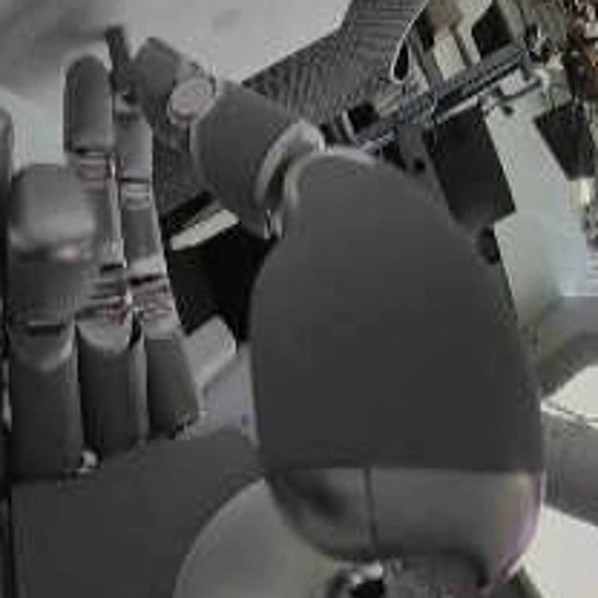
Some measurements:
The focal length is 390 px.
Which has the lower depth value, the spot at pixel x=317, y=47 or the spot at pixel x=122, y=24?
(1) the spot at pixel x=317, y=47
(2) the spot at pixel x=122, y=24
2
Distance of the spot at pixel x=415, y=139 relative to the spot at pixel x=122, y=24?
(1) 0.75 metres
(2) 3.33 metres
(3) 1.23 metres
(4) 2.02 metres
3
Could you estimate how far the spot at pixel x=242, y=64 is from the camera?
(1) 0.43 metres
(2) 0.21 metres
(3) 0.10 metres
2
delta depth the spot at pixel x=409, y=130 vs the spot at pixel x=21, y=24?
(1) 11.86 metres
(2) 2.46 metres
(3) 5.40 metres
(4) 1.12 metres
4
Tell me which of the spot at pixel x=415, y=139 and the spot at pixel x=536, y=288 sits nearer to the lens.
(1) the spot at pixel x=536, y=288
(2) the spot at pixel x=415, y=139
2
The spot at pixel x=21, y=24 is how far from the spot at pixel x=242, y=64?
(1) 0.15 metres
(2) 0.33 metres
(3) 0.22 metres
1
